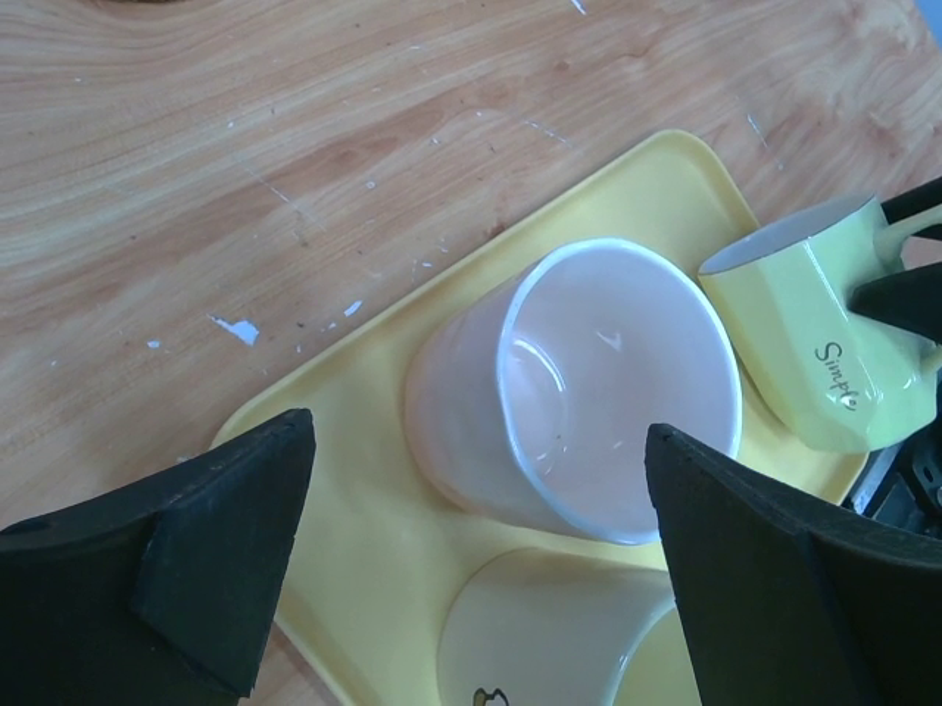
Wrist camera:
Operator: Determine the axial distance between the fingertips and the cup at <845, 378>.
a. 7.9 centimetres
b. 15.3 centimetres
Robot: a.
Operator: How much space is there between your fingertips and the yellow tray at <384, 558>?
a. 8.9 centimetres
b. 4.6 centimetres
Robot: a.
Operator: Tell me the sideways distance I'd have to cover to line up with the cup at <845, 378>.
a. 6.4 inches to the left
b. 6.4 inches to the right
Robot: b.
